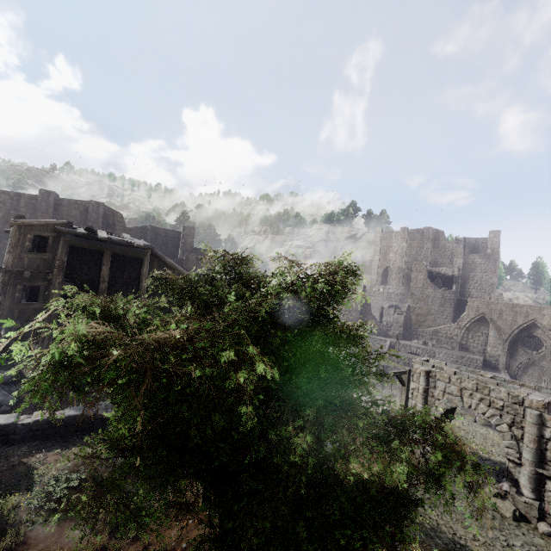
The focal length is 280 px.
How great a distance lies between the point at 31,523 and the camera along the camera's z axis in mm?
7883

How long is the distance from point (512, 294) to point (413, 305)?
47088 mm

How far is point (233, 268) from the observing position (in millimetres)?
7562

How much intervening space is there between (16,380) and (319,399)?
750 inches

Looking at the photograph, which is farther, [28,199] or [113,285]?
[28,199]

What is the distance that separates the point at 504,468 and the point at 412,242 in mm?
44159

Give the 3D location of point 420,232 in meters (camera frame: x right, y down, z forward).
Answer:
(27.79, -8.33, 52.78)

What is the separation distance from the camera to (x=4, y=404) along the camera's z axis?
12.7m

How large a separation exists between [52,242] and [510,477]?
2582cm

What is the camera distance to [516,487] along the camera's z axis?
39.0 ft

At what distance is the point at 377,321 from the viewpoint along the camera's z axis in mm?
36406

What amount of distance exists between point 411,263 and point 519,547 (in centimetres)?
4812

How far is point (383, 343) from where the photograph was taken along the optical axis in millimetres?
31922

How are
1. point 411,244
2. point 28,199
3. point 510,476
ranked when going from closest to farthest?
point 510,476, point 28,199, point 411,244

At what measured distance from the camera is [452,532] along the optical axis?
33.1ft

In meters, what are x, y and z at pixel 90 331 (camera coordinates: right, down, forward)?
(-1.70, 0.51, 2.54)

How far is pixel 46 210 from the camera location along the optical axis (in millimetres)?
27438

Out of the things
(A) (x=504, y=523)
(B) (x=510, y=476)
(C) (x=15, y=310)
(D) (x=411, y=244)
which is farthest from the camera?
(D) (x=411, y=244)

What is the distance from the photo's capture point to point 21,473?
376 inches

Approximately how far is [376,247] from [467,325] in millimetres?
28889

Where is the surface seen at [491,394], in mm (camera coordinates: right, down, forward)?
(10207, 5643, 13039)

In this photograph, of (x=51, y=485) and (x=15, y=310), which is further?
(x=15, y=310)
